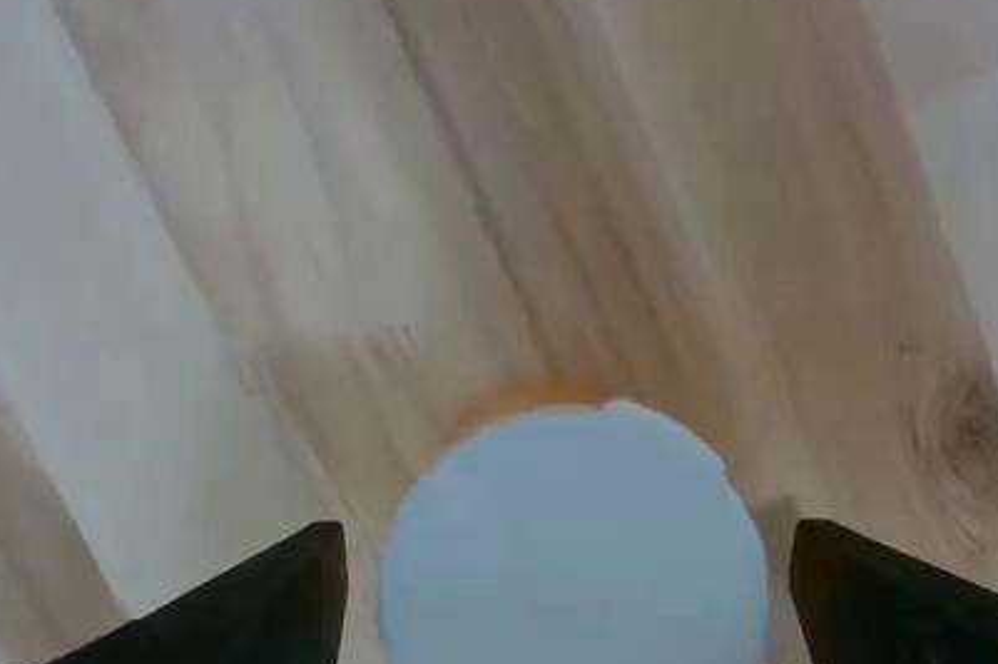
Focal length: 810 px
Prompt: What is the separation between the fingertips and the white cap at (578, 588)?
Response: Estimated at 0.019 metres.

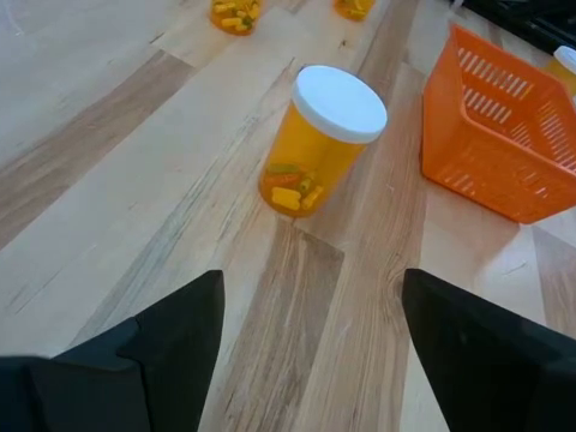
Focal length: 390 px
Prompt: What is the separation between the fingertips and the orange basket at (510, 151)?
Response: Estimated at 0.189 metres.

